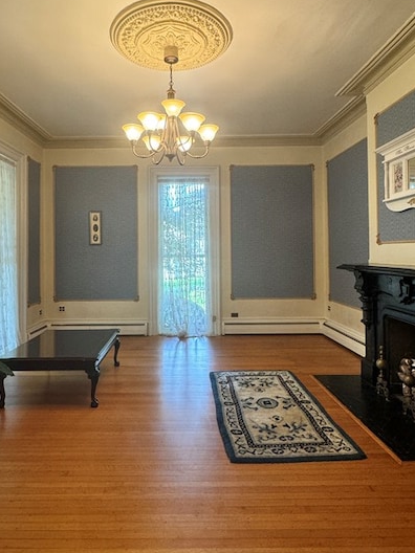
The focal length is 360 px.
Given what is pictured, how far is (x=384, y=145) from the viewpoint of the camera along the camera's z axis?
335 centimetres

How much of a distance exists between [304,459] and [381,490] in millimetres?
424

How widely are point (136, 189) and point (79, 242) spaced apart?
4.09 feet

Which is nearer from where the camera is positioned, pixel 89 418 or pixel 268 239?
pixel 89 418

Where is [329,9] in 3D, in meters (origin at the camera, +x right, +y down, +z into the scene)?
(0.88, -1.94, 2.49)

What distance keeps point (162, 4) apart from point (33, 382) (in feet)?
11.5

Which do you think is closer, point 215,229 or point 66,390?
point 66,390

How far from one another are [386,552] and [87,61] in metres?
3.88

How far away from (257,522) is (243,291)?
13.1 ft

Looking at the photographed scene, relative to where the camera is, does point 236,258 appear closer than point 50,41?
No

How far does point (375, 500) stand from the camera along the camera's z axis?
202 cm

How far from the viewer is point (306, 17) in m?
2.56

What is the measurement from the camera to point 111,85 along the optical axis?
351 cm

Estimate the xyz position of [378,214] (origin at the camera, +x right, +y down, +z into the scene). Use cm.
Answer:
(165, -63, 357)

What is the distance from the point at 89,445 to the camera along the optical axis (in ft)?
8.04

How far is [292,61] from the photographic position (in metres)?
3.21

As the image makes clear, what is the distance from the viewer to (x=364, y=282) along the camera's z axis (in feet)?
11.6

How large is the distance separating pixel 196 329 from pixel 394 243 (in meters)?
3.16

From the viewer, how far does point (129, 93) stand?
147 inches

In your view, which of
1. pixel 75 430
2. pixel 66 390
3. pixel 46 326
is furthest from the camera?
pixel 46 326

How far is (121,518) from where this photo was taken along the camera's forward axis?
5.94 ft

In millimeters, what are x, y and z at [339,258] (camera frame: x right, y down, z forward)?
(1819, -290, 5145)

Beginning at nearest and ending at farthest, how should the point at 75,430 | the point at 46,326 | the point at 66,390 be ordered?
the point at 75,430 < the point at 66,390 < the point at 46,326
